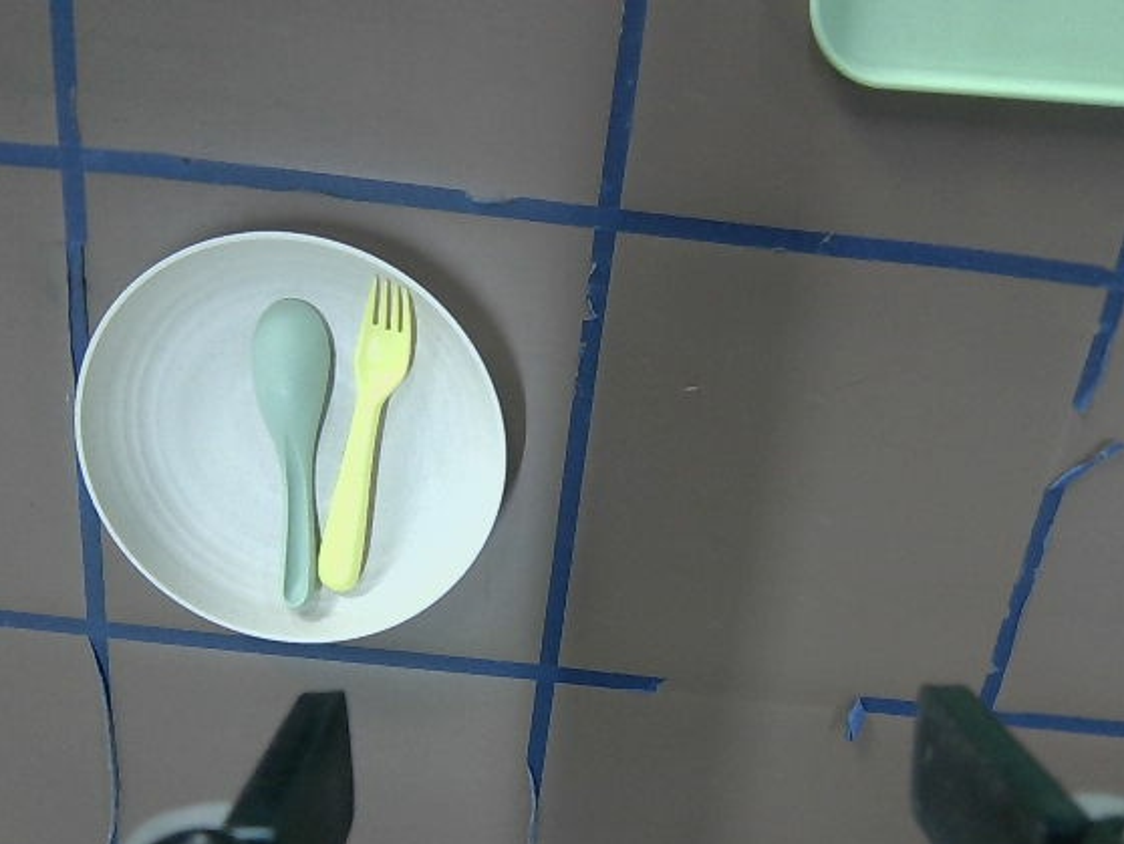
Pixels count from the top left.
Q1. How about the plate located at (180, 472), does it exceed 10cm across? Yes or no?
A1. yes

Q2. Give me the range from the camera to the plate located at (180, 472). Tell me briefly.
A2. Measured from the camera, the plate located at (180, 472) is 46.2cm away.

